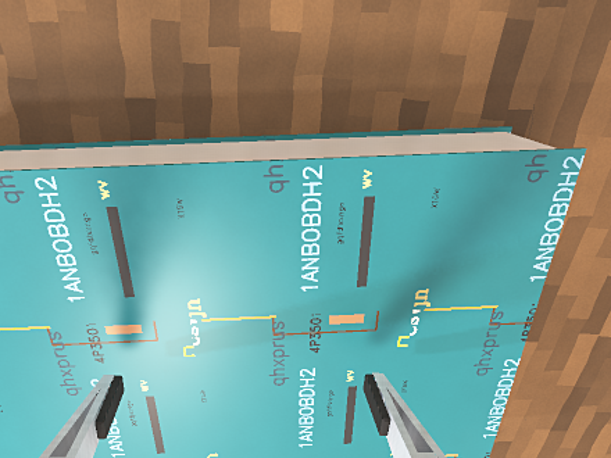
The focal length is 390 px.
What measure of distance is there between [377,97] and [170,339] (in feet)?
0.320

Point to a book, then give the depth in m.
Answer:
[200, 292], 0.109 m

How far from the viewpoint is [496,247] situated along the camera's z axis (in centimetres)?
11.6

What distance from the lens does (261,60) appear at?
0.115m

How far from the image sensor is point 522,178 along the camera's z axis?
0.108 m

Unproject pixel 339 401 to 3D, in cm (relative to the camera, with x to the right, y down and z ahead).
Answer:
(1.1, 5.8, 13.4)

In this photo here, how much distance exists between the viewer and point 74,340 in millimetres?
110

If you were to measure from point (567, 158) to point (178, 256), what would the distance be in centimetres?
10.3

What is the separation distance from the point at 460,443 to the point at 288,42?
0.492 ft

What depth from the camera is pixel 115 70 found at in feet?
0.358

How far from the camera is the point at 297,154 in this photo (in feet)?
0.354

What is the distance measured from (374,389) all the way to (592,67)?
11.7 centimetres

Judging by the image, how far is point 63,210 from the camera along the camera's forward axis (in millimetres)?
93

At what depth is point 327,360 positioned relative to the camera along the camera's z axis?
0.126 meters

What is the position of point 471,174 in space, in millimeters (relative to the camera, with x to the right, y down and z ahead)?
(42, -14, 106)
